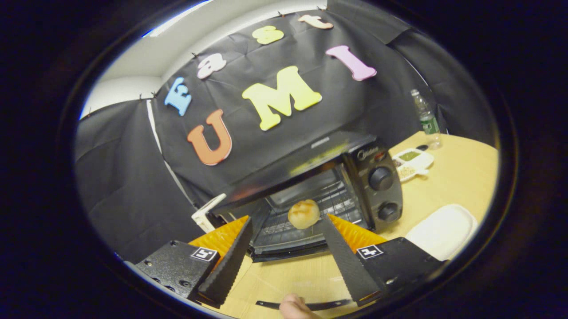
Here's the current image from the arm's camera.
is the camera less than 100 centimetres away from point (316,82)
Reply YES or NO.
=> YES
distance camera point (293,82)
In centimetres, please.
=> 63.6 centimetres
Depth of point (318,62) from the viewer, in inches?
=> 22.7 inches
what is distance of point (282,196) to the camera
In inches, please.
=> 17.5 inches
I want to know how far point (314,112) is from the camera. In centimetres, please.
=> 64.7 centimetres
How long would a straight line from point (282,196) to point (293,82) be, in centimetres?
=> 63.3 centimetres
